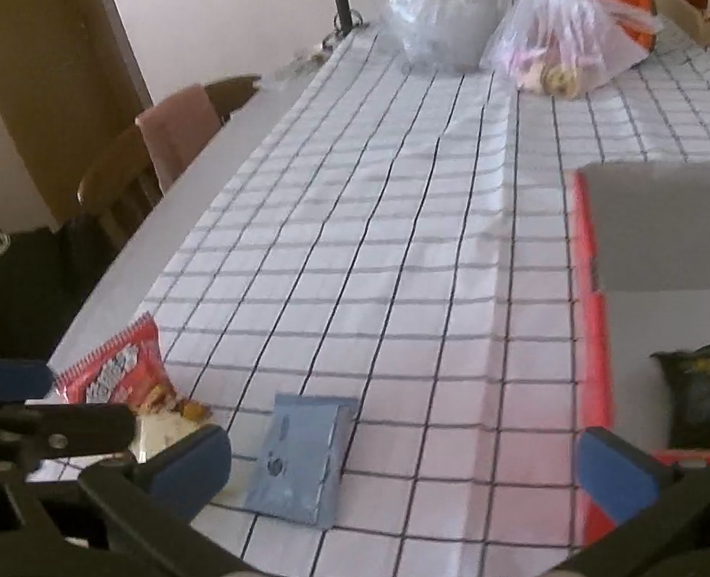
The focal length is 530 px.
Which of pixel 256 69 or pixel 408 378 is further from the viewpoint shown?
pixel 256 69

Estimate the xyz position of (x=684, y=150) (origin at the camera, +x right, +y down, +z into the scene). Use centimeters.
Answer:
(35.0, -15.2, 48.8)

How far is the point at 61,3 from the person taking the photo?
2.100 meters

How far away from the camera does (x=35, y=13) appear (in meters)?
1.942

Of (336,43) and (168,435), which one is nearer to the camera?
(168,435)

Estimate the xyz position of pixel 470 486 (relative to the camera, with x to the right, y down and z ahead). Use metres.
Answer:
(0.065, 0.114, 0.291)

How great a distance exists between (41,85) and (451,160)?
2271 millimetres

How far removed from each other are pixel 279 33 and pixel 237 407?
104.2 centimetres

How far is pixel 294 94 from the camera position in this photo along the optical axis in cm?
88.1

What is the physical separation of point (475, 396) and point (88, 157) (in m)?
2.575

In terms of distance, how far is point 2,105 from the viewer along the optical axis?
5.969 ft

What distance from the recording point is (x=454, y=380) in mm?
353

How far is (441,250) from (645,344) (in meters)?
0.195

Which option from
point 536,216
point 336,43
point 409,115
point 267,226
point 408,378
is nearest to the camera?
point 408,378

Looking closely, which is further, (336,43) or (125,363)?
(336,43)

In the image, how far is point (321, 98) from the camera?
2.701ft

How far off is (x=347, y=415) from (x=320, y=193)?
312mm

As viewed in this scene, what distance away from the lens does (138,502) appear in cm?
7.4

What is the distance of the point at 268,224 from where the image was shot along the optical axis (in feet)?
1.859

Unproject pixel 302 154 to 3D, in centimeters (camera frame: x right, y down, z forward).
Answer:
(-6.9, -17.2, 67.8)

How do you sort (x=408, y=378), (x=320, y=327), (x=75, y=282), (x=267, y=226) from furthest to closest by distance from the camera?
(x=75, y=282)
(x=267, y=226)
(x=320, y=327)
(x=408, y=378)

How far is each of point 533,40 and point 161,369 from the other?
59.0 cm

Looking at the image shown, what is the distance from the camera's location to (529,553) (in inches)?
9.83
